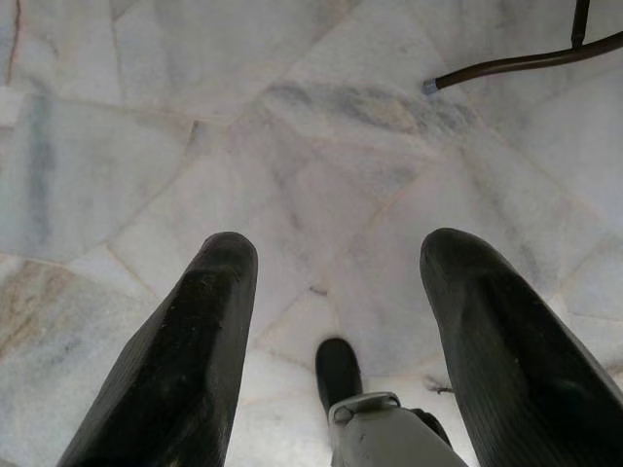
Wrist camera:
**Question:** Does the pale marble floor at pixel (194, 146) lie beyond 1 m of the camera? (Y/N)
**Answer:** N.

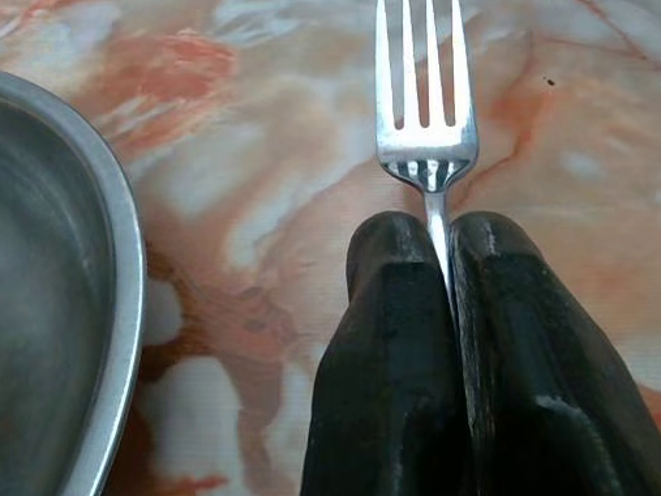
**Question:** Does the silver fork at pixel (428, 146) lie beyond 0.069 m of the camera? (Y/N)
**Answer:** Y.

